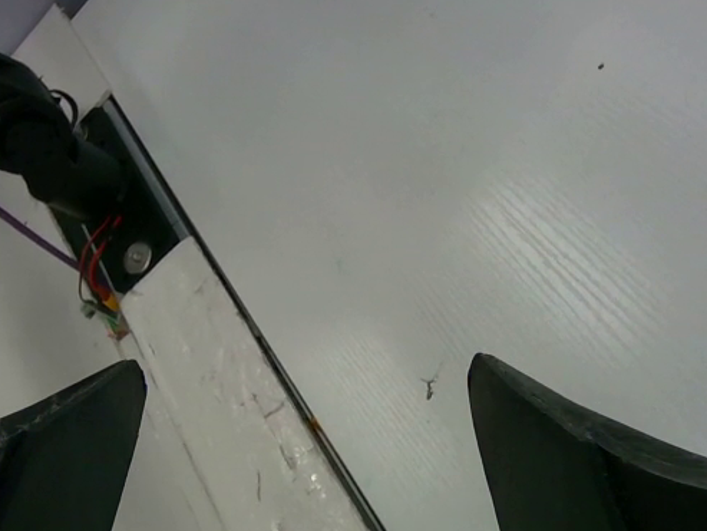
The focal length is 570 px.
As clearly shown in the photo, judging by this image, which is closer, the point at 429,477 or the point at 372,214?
the point at 429,477

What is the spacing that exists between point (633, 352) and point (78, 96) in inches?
21.65

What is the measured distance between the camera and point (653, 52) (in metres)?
0.339

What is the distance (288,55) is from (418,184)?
171mm

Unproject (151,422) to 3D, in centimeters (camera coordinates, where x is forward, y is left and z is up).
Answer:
(42.5, 15.6, -12.1)

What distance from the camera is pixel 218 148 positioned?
0.468m

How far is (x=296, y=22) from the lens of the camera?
469mm

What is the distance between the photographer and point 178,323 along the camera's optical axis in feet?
1.421

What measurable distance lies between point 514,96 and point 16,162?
13.60 inches

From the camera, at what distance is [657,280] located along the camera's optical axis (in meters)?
0.303

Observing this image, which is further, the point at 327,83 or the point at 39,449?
the point at 327,83

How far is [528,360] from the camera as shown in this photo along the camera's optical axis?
31.8 centimetres

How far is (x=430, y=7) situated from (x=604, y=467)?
398 millimetres

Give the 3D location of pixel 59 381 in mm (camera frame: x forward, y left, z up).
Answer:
(485, 262, -102)

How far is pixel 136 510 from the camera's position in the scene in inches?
16.11

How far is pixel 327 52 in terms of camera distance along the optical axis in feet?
1.462

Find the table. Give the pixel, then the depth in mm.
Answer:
(509, 119), 365 mm

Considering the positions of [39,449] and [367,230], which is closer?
[39,449]
